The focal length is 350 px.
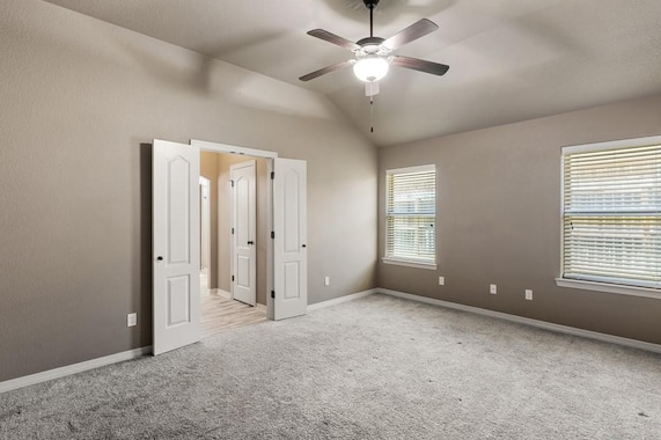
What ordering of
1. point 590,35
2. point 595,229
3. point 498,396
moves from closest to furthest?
point 498,396 → point 590,35 → point 595,229

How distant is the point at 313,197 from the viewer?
508 cm

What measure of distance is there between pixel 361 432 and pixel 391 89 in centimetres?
399

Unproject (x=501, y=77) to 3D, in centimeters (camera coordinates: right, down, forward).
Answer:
(192, -160, 391)

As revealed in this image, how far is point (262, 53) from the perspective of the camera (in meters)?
3.87

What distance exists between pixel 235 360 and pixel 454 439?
205 cm

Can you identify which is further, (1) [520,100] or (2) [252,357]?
(1) [520,100]

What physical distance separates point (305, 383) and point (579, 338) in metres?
3.16

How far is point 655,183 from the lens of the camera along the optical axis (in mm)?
3530

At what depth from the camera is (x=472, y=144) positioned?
16.2ft

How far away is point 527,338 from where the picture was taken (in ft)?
12.6

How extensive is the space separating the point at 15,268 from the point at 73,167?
36.8 inches

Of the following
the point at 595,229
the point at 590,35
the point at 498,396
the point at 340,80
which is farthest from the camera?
the point at 340,80

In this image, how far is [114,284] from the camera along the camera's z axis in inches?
129

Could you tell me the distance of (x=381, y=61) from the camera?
2.64 metres

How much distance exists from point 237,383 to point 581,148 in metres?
4.37

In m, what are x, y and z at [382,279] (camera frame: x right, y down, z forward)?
(0.91, 1.05, 6.07)

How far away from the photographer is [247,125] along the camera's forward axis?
4358mm

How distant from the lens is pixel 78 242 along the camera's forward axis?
309 cm

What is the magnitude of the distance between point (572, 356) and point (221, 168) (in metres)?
5.46

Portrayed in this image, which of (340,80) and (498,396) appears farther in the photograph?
(340,80)

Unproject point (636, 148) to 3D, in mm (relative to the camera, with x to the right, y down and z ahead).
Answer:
(3212, -746, 3652)
